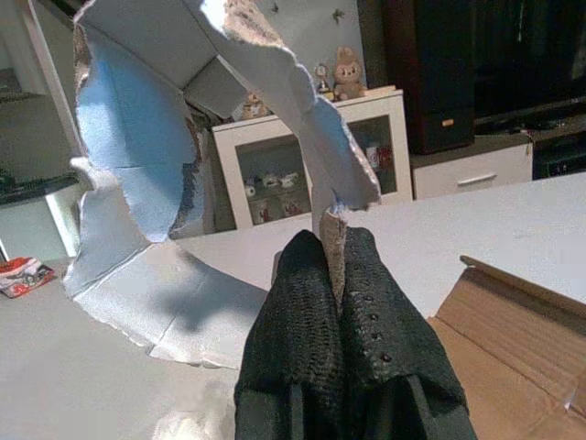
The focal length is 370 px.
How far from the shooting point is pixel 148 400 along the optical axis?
0.282 metres

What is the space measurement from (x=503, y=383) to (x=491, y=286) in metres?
0.068

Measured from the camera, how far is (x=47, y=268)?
60.5 centimetres

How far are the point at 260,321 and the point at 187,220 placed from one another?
55mm

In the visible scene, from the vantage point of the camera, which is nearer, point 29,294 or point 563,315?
point 563,315

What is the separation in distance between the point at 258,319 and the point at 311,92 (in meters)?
0.041

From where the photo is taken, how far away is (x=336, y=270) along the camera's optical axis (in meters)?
0.070

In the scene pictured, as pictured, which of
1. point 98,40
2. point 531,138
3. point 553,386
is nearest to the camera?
point 98,40

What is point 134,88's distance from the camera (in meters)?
0.101

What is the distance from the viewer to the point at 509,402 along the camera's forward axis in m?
0.203

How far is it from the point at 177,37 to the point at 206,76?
1.26 inches

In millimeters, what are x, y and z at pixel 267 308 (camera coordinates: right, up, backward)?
(-5, -16, -66)

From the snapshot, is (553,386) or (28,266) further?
(28,266)

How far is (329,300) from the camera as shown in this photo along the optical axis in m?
0.065

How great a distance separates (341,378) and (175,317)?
8.9 cm

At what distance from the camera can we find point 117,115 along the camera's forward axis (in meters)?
0.100

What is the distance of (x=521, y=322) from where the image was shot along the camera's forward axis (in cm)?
23.0

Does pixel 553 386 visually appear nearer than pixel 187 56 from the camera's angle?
No

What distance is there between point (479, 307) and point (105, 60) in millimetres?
262

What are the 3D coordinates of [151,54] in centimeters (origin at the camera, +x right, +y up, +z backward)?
(-4.1, 4.6, -10.3)

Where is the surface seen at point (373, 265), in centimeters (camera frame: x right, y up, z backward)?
(1.5, -0.9, -7.4)

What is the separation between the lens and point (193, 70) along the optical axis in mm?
125

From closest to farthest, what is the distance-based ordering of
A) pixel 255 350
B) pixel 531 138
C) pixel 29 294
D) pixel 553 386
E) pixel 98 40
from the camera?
pixel 255 350, pixel 98 40, pixel 553 386, pixel 29 294, pixel 531 138
